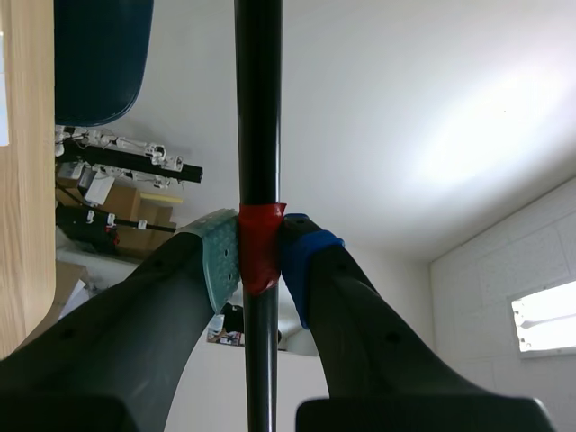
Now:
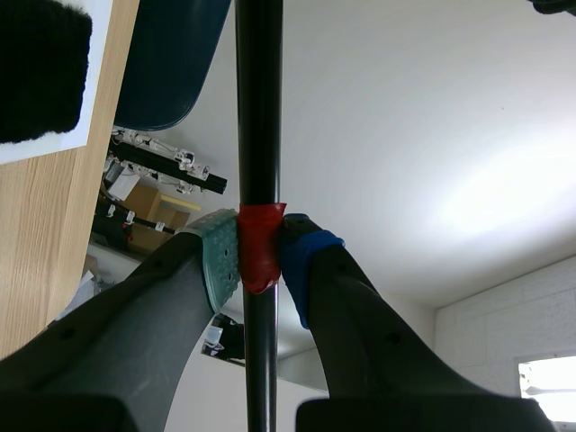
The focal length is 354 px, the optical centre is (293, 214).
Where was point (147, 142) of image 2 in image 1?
[114, 142]
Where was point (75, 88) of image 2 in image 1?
out of view
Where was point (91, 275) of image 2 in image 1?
[83, 284]
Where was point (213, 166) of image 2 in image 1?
[186, 155]
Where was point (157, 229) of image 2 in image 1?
[140, 227]
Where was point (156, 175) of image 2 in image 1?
[130, 174]
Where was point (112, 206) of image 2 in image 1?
[91, 212]
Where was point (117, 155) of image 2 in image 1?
[86, 159]
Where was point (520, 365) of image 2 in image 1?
[513, 303]
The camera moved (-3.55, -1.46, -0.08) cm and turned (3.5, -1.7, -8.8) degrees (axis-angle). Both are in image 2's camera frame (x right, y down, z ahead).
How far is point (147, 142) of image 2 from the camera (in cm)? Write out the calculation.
Match in image 1: (114, 142)
Lens distortion: small
Corrected for the turn = (114, 142) rotated by (-3.5, 1.7, 8.8) degrees = (140, 140)
Shift in x = 140 - 147 = -7 px, too small to triangulate
Estimated depth ~ 181.3 cm
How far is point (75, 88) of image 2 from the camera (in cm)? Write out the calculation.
Match in image 1: out of view, so can't triangulate
Estimated depth ~ 22.2 cm
